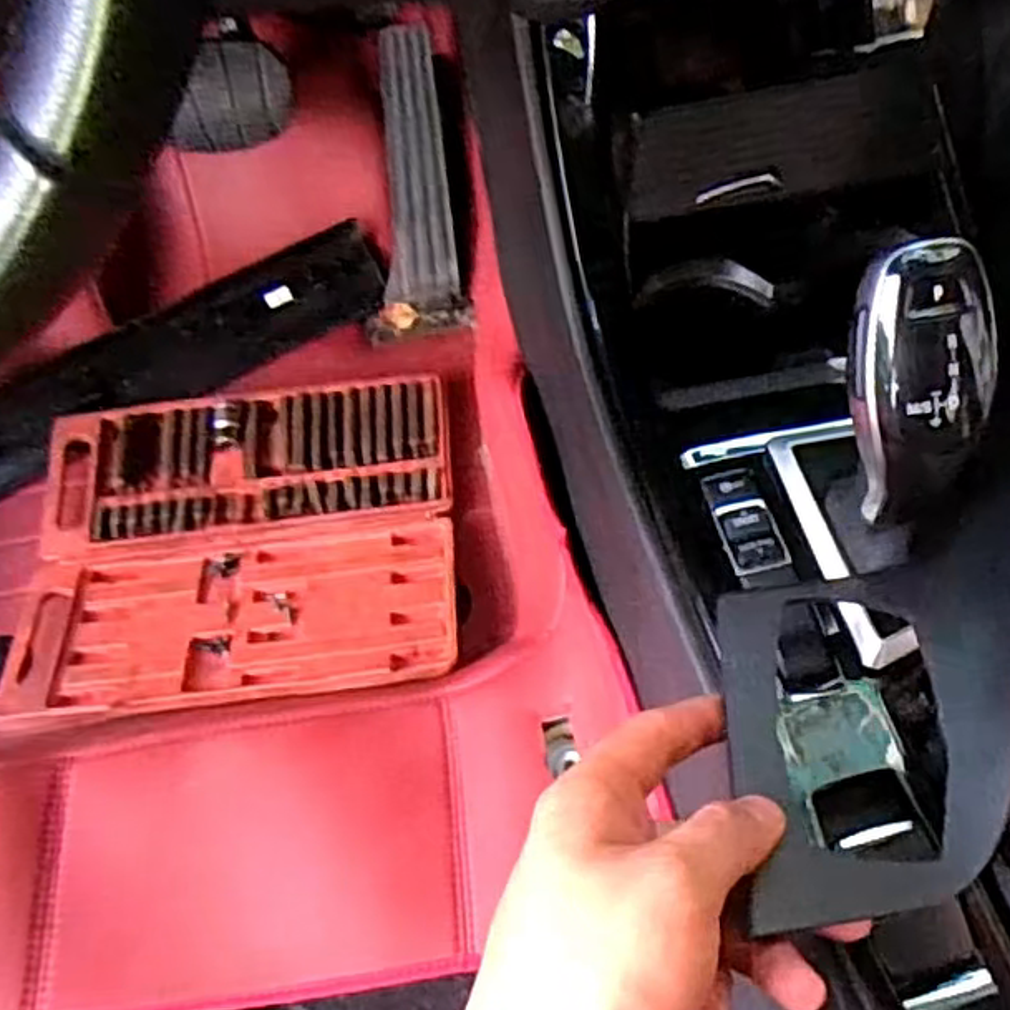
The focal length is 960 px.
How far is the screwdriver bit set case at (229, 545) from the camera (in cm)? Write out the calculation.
Endpoints: (6, 659), (459, 611)
True span ≈ 34.6 cm
Span in the image = √((459 − 6)² + (659 − 611)²) = 456 px
Distance = focal length × true span / span in the image = 960 × 34.6 / 456 = 72.8 cm
